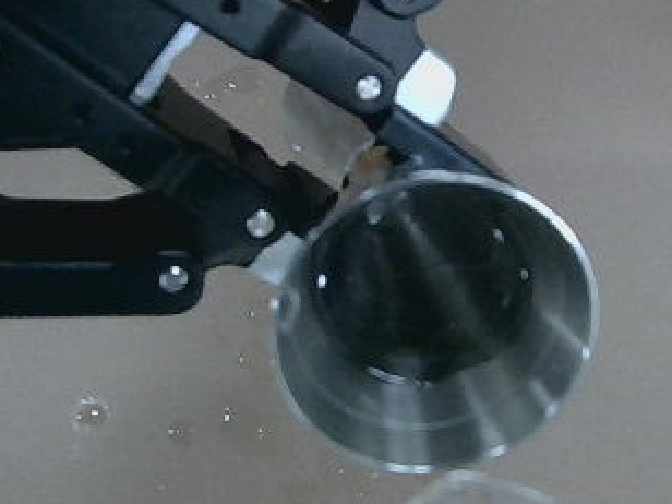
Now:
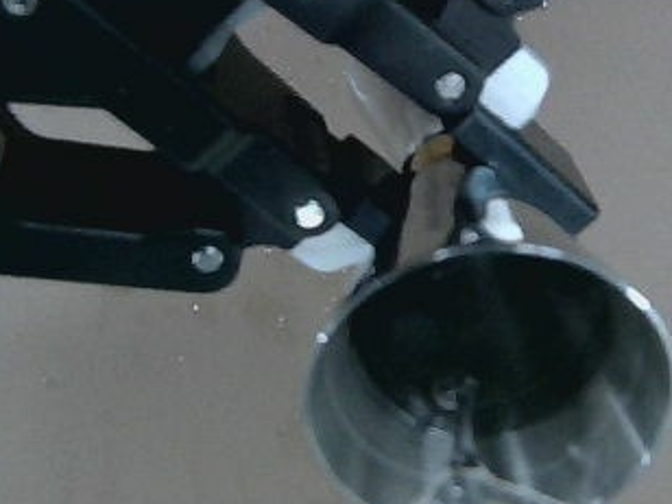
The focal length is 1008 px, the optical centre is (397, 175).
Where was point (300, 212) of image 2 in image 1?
[251, 223]
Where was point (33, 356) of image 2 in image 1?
[15, 501]
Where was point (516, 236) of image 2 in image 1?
[439, 173]
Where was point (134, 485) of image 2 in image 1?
out of view
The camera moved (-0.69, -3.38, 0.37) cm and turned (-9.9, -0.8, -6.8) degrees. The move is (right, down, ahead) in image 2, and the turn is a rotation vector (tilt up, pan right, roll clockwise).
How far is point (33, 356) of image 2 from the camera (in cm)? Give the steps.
In image 1: (15, 501)
Lens distortion: small
Without the rotation = (15, 501) rotated by (9.9, 0.8, 6.8) degrees = (20, 272)
Parallax in y = 272 - 356 = -84 px
Pixels from centre = 272 - 175 = 97 px
Depth = (focal length · move down - pixels from centre · move ahead) / parallax = (1008 · (-3.38) - 97 · 0.37) / (-84) = (-3407.04 - 35.89) / (-84) = -3442.93 / (-84) = 41.0 cm
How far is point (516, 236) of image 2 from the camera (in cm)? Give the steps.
In image 1: (439, 173)
Lens distortion: small
Without the rotation = (439, 173) rotated by (9.9, 0.8, 6.8) degrees = (464, 3)
Parallax in y = 3 - 236 = -233 px
Pixels from centre = 3 - 175 = -172 px
Depth = (focal length · move down - pixels from centre · move ahead) / parallax = (1008 · (-3.38) - (-172) · 0.37) / (-233) = (-3407.04 - (-63.64)) / (-233) = -3343.4 / (-233) = 14.3 cm
